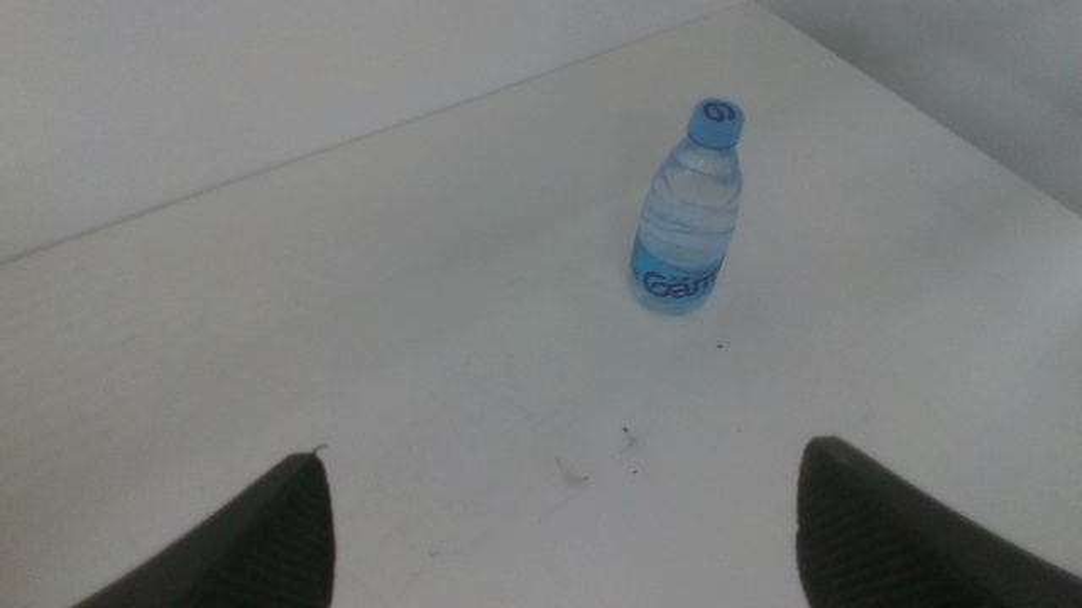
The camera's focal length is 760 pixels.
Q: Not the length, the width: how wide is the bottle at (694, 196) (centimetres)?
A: 6
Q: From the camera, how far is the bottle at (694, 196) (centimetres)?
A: 48
